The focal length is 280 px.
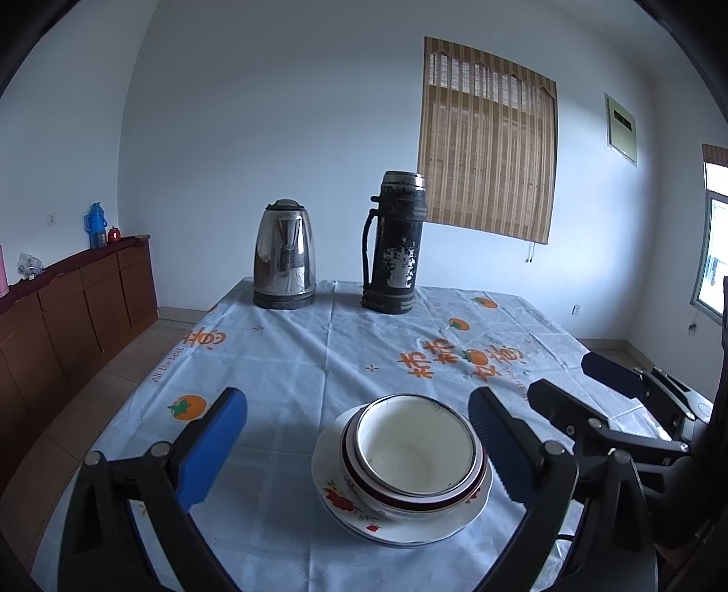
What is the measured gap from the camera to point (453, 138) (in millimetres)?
1596

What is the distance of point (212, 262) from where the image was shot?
6.339ft

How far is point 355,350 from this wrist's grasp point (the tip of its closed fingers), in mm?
365

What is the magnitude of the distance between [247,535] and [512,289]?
229.9cm

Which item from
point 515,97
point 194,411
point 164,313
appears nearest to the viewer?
point 194,411

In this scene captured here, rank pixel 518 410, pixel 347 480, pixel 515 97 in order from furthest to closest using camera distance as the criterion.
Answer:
pixel 515 97 → pixel 518 410 → pixel 347 480

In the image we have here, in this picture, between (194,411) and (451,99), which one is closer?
(194,411)

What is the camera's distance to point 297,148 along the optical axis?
1612 mm

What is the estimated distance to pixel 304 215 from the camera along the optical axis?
607 mm

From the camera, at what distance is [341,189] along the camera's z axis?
5.663ft

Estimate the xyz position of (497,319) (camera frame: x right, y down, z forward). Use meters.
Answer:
(0.382, 0.021, 0.680)

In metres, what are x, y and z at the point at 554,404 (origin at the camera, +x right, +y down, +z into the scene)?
(0.103, 0.048, 0.111)

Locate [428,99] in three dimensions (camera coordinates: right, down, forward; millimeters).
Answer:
(513, -1490, 1486)

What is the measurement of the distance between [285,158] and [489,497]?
6.487 ft

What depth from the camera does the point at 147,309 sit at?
6.314ft

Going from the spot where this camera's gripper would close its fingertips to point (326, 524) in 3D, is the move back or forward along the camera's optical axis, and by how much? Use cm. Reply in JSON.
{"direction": "forward", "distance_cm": 7.2}

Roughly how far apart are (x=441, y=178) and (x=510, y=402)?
1.76 metres

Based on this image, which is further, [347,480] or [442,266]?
[442,266]

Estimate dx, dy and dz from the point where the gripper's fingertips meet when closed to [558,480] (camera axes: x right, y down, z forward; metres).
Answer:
(0.053, 0.009, -0.083)

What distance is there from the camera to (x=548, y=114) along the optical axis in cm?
141.5

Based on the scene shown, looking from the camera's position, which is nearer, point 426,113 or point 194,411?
point 194,411

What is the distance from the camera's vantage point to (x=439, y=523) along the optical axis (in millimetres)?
179

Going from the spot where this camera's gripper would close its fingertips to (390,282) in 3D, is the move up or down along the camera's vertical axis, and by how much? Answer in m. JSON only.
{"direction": "up", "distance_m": 0.102}

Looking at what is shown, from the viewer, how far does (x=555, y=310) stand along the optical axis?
80.73 inches

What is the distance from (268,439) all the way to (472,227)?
1.97 meters

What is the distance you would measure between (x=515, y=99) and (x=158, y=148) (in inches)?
112.26

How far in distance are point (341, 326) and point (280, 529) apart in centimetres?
42.4
